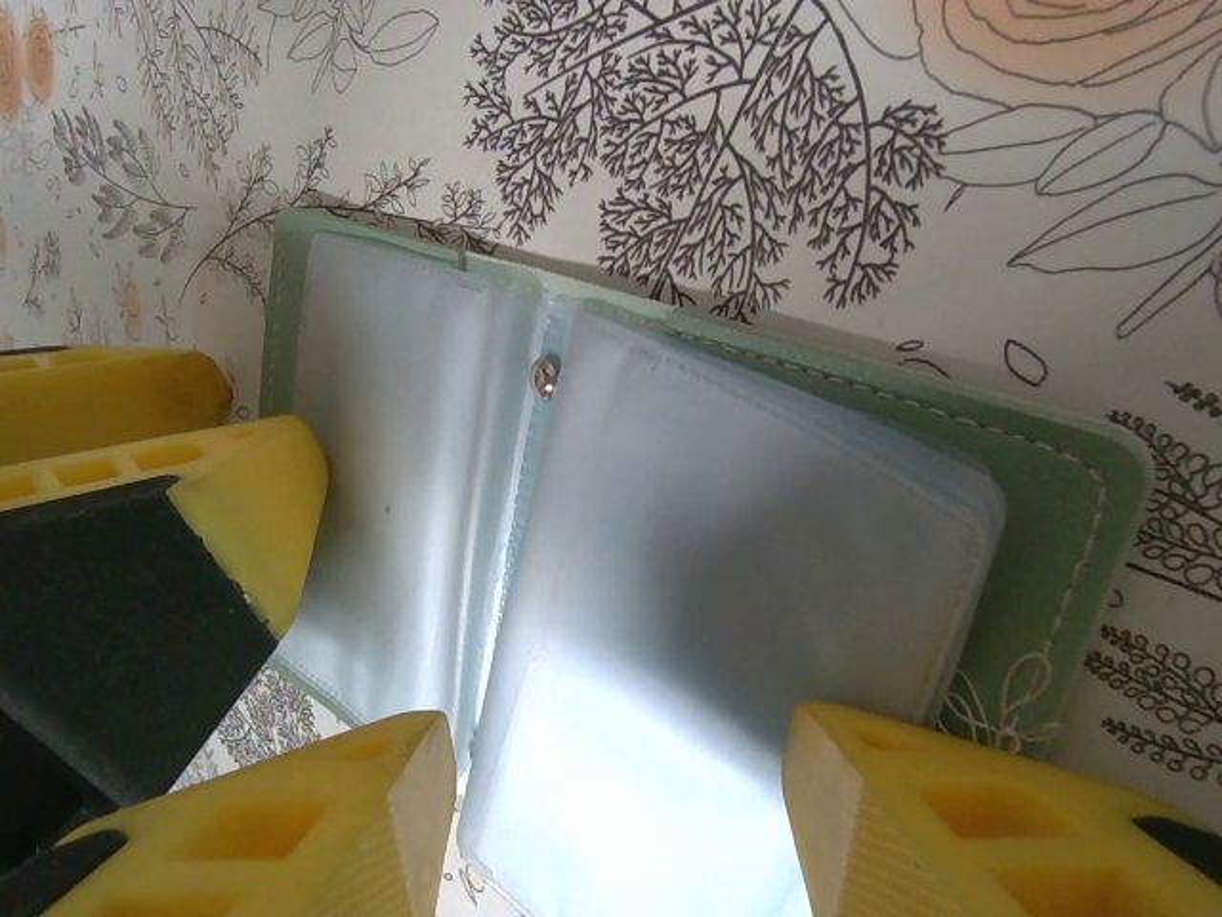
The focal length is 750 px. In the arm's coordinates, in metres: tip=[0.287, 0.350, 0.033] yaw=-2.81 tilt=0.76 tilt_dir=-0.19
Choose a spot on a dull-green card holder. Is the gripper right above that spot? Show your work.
Dull-green card holder: pixel (1072, 472)
Where the gripper would land: (690, 703)
Gap right in the image ≈ 0.045 m
Gap up in the image ≈ 0.035 m
Image right, in the arm's axes = (cos(yaw), sin(yaw)) = (cos(-2.81), sin(-2.81)) = (-0.946, -0.326)
Image up, in the arm's axes = (-sin(yaw), cos(yaw)) = (0.326, -0.946)
Move = gap right * image right + gap up * image up = 0.045 * (-0.946, -0.326) + 0.035 * (0.326, -0.946) = (-0.031, -0.048) m
New position = tip + move = (0.287, 0.350) + (-0.031, -0.048) = (0.256, 0.302) m
Length of the move = sqrt((-0.031)^2 + (-0.048)^2) = 0.057 m
Lined up (within 0.02 m)? 0.057 >= 0.02, so no
